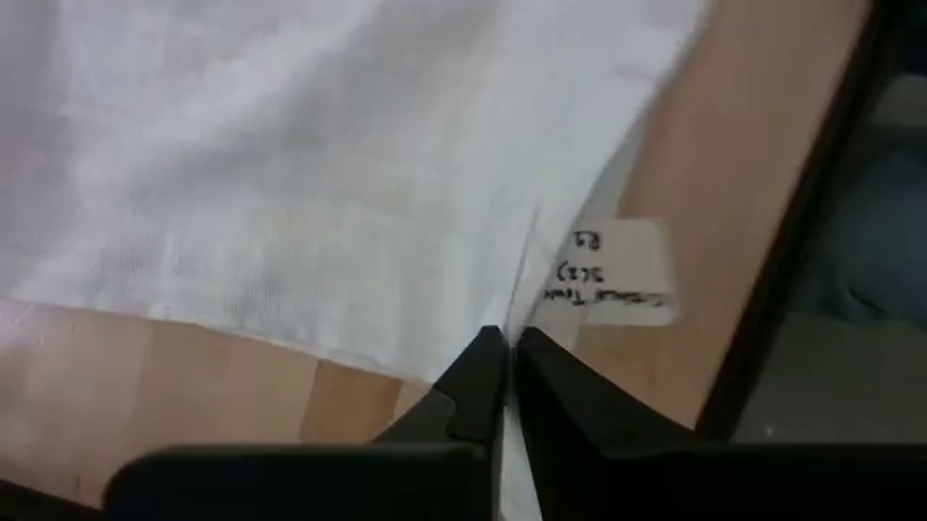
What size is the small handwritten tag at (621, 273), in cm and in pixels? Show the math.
Real size: about 5.8 cm
Edge pixels: (554, 273), (669, 273)
Size in pixels = 669 - 554 = 115 px
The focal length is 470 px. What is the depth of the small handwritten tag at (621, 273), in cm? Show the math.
Depth = focal length * real size / size in pixels = 470 * 5.8 / 115 = 23.7 cm
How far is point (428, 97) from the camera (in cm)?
22.4
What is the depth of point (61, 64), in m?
0.23
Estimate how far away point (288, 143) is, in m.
0.23
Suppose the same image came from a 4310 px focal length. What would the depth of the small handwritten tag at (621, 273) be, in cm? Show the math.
Depth = focal length * real size / size in pixels = 4310 * 5.8 / 115 = 217.4 cm
